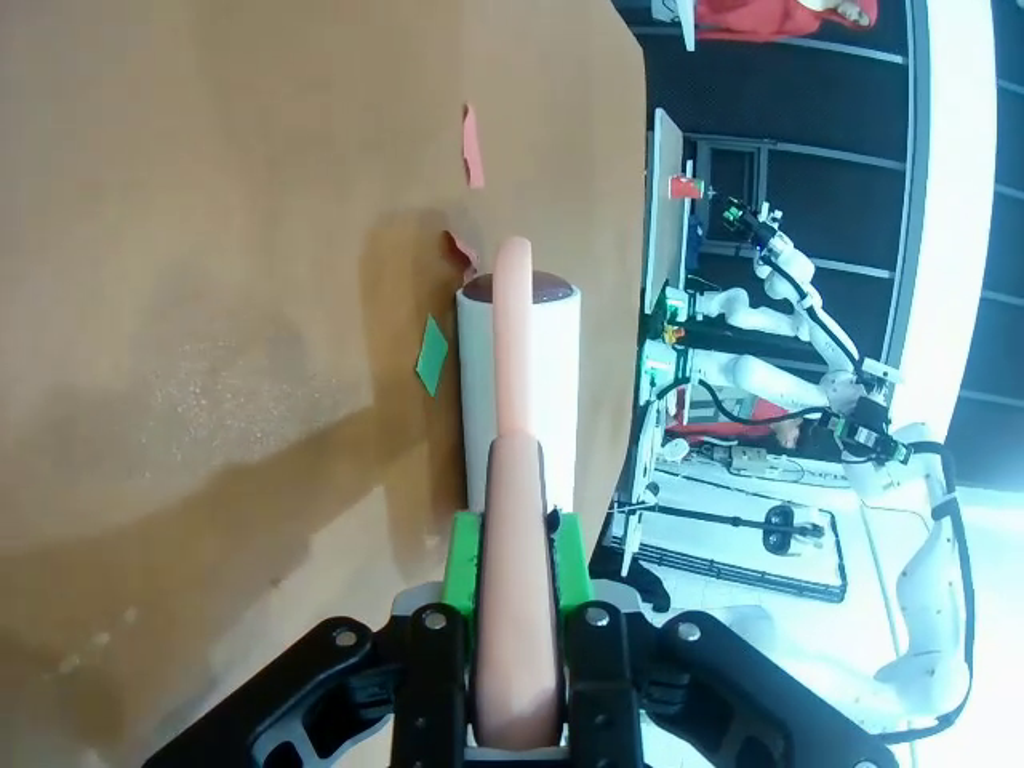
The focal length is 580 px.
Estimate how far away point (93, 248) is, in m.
0.073
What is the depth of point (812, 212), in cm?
387.8
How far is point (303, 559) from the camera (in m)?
0.136
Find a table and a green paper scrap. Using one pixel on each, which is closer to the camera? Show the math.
Table: pixel (210, 320), depth ≈ 10.0 cm
Green paper scrap: pixel (434, 354), depth ≈ 19.4 cm
Comparison: 10.0 < 19.4
Closer to the camera: table
